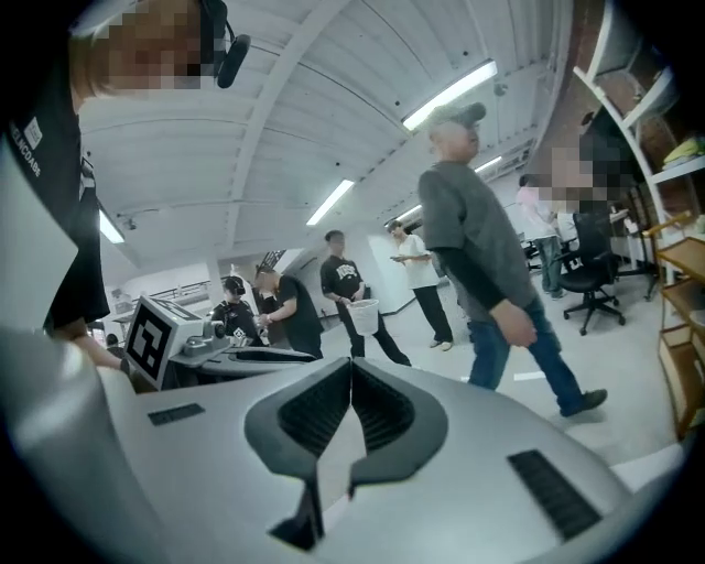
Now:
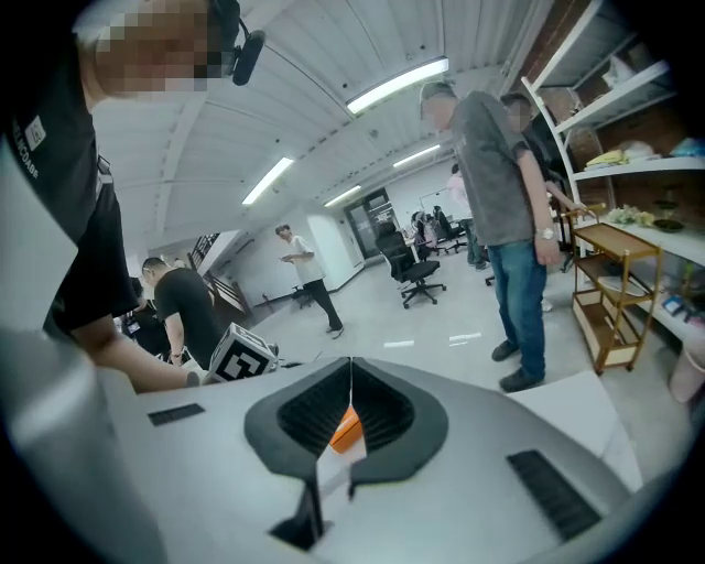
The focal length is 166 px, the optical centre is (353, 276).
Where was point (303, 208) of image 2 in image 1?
[364, 229]
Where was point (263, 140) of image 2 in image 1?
[324, 164]
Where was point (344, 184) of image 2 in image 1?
[404, 204]
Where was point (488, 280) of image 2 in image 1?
[566, 312]
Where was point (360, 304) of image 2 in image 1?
[418, 330]
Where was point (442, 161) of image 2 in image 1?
[504, 174]
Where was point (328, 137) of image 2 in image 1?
[387, 157]
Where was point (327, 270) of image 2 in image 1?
[386, 291]
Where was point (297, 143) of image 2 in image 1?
[357, 166]
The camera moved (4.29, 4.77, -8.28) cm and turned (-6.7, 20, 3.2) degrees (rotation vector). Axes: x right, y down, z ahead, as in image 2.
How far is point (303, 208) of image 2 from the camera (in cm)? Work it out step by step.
Match in image 1: (364, 229)
Lens distortion: small
Corrected for the turn = (364, 229) rotated by (6.7, -20, -3.2) degrees = (300, 206)
Disparity in x = 300 − 303 = -3 px, too small to triangulate
Depth by eye ≈ 434.2 cm
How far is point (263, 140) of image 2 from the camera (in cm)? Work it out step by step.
Match in image 1: (324, 164)
Lens distortion: too large to triangulate
Depth by eye ≈ 174.7 cm
